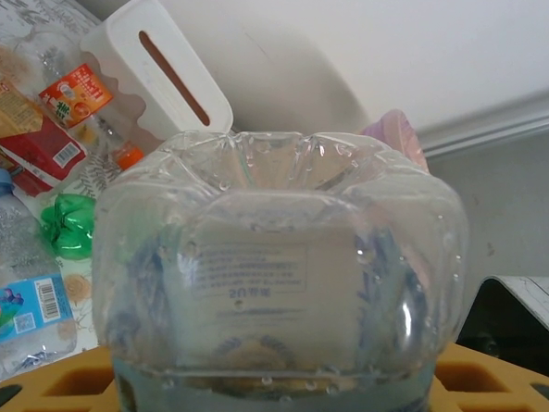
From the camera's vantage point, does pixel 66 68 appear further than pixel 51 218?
Yes

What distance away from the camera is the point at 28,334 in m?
0.257

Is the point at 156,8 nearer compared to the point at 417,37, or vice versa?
the point at 156,8

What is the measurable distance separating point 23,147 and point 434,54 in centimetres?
59.0

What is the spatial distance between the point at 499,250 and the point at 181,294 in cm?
78.2

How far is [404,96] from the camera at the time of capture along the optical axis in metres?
0.688

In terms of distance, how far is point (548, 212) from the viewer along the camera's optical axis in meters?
0.674

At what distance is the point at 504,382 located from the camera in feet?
0.207

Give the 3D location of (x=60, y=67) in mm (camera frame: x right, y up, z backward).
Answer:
(-239, 156, -400)

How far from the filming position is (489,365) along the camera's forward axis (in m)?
0.069

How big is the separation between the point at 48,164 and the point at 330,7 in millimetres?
413

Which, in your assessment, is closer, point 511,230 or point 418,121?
point 511,230

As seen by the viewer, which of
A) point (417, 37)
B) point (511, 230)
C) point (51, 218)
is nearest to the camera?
point (51, 218)

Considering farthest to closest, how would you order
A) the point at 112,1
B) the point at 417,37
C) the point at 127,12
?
the point at 417,37, the point at 112,1, the point at 127,12

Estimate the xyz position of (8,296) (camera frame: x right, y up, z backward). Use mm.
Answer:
(-192, -66, -255)

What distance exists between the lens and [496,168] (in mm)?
745

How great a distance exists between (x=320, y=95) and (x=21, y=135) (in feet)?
1.674

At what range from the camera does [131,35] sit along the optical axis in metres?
0.388

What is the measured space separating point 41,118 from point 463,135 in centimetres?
75.0

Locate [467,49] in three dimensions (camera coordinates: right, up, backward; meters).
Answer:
(0.315, 0.255, -0.598)

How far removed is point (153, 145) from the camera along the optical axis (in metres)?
0.437

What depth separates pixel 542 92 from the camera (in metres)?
0.706

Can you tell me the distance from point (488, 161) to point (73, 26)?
2.514 ft
